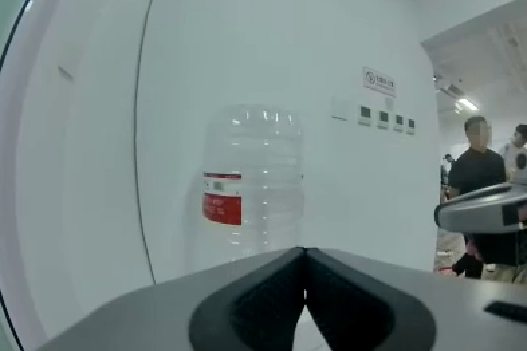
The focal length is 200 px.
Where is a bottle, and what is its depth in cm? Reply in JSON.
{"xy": [251, 177], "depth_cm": 39.0}
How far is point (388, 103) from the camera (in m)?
1.030
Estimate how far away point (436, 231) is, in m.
1.229
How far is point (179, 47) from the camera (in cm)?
58.6
